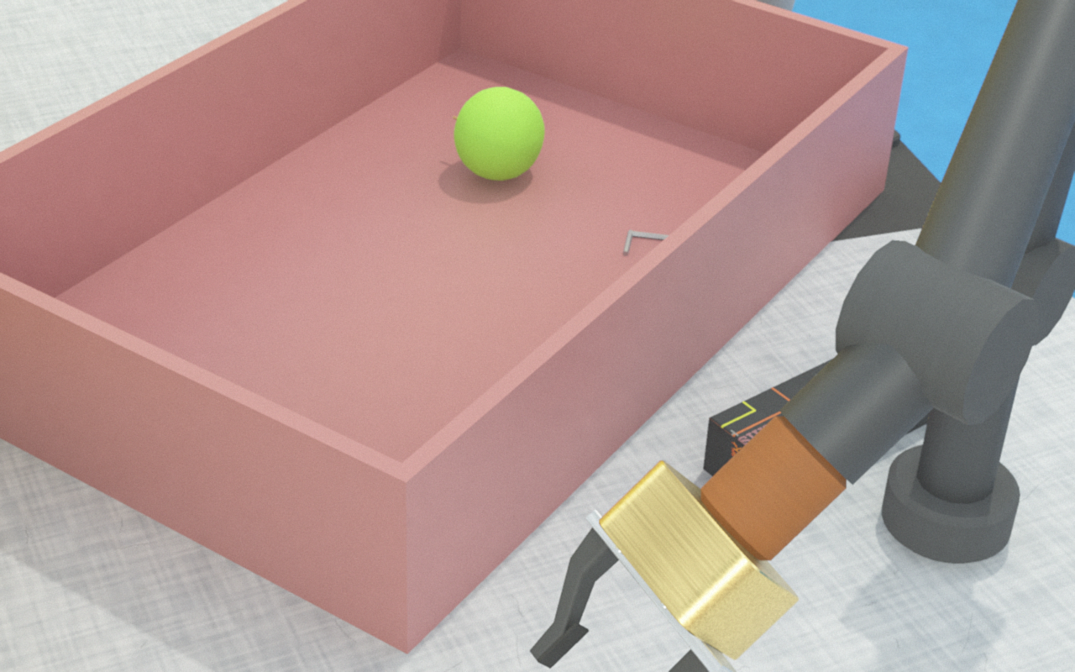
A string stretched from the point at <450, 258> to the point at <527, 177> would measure 0.126 m.
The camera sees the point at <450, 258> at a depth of 1.278 m.
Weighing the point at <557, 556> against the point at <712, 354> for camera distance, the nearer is the point at <557, 556>.
